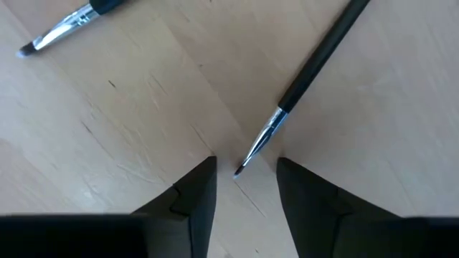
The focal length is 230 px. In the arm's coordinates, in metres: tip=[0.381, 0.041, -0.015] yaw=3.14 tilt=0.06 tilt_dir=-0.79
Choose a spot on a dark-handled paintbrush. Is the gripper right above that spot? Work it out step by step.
Dark-handled paintbrush: at (335, 36)
Spot straight below the gripper: (251, 166)
Offset right in the image ≈ 0.029 m
Offset up in the image ≈ 0.056 m
Image right, in the arm's axes = (cos(yaw), sin(yaw)) = (cos(3.14), sin(3.14)) = (-1.000, 0.002)
Image up, in the arm's axes = (-sin(yaw), cos(yaw)) = (-0.002, -1.000)
Move = offset right × image right + offset up × image up = 0.029 × (-1.000, 0.002) + 0.056 × (-0.002, -1.000) = (-0.029, -0.056) m
Goal = tip + move = (0.381, 0.041) + (-0.029, -0.056) = (0.352, -0.015) m
Distance to move = √((-0.029)² + (-0.056)²) = 0.063 m
Lined up (within 0.02 m)? 0.063 ≥ 0.02, so no
